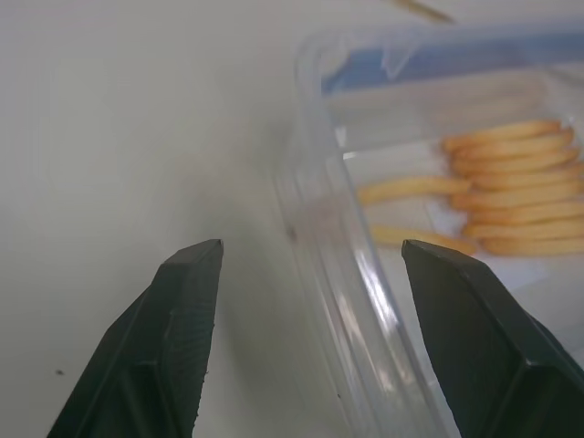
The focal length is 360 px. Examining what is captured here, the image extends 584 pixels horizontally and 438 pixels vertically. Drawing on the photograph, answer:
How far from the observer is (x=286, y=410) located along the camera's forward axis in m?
0.11

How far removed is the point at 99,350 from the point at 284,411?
7.2 centimetres

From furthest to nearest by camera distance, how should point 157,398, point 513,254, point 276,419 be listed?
point 513,254 → point 276,419 → point 157,398

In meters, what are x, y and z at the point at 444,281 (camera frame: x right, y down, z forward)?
(0.033, 0.013, 0.076)

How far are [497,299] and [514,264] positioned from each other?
106 mm

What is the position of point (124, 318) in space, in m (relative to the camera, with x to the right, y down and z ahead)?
(-0.031, 0.018, 0.065)

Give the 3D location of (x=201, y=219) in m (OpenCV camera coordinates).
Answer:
(-0.033, 0.000, 0.130)

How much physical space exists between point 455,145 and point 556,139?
47mm

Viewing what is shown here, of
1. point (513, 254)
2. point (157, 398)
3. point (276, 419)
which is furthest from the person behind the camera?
point (513, 254)

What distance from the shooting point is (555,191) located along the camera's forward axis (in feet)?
0.52

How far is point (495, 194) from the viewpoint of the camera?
15.6 centimetres

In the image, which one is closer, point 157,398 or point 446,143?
point 157,398

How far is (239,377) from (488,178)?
0.13 m

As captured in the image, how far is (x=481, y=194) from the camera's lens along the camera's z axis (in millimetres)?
157

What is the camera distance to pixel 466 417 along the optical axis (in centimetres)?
6.8

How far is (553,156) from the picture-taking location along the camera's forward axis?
16.3 centimetres

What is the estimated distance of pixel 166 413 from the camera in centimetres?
6.2

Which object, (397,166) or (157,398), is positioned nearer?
(157,398)

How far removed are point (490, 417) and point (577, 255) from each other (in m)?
0.14

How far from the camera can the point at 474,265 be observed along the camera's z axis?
0.243ft

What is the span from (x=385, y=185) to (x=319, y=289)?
52mm

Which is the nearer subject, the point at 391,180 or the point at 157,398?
the point at 157,398

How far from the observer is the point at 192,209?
0.13 m
